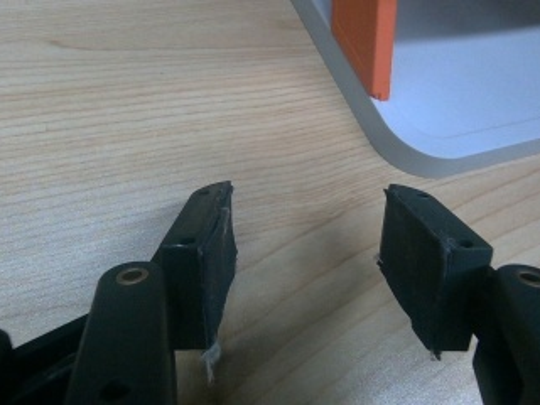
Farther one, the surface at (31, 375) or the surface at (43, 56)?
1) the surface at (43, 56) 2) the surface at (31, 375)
1

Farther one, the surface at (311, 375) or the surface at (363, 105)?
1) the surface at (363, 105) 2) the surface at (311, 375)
1

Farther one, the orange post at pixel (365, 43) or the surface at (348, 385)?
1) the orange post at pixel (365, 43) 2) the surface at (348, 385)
1

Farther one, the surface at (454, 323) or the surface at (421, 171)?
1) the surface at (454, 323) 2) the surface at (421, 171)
2

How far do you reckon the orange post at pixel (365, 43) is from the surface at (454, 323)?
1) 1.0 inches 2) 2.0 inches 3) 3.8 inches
3

